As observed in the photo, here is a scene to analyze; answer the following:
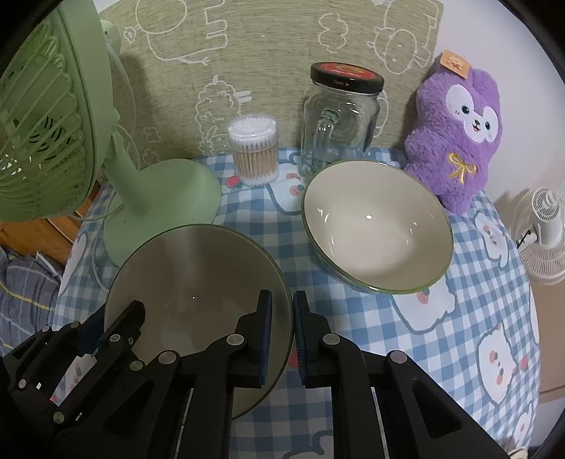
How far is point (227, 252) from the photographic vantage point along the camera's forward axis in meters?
0.144

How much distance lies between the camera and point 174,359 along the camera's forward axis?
63mm

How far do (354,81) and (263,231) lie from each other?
0.553ft

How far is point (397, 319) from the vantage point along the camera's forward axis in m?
0.170

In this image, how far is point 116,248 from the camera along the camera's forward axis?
0.199 m

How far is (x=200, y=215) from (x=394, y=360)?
216 millimetres

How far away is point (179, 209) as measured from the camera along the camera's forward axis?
0.216 m

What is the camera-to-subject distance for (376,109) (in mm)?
168

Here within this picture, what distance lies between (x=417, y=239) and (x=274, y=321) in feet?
0.458

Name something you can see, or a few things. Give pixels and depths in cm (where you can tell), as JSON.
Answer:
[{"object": "cotton-swab tub", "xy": [253, 148], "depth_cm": 21.0}, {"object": "green desk fan", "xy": [46, 117]}, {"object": "glass jar mug", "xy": [341, 117]}, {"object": "purple plush toy", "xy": [459, 131]}]

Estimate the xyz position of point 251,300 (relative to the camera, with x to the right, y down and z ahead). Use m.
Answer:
(-0.020, 0.040, 0.143)

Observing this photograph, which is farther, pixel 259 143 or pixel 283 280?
pixel 259 143

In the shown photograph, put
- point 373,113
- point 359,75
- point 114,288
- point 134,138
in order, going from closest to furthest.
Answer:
1. point 114,288
2. point 359,75
3. point 373,113
4. point 134,138

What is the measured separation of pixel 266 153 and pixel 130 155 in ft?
0.754

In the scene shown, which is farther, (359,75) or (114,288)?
(359,75)

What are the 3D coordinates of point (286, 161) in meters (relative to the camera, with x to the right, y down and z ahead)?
(0.007, -0.109, 0.279)

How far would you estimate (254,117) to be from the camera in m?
0.221

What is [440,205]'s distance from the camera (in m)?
0.150
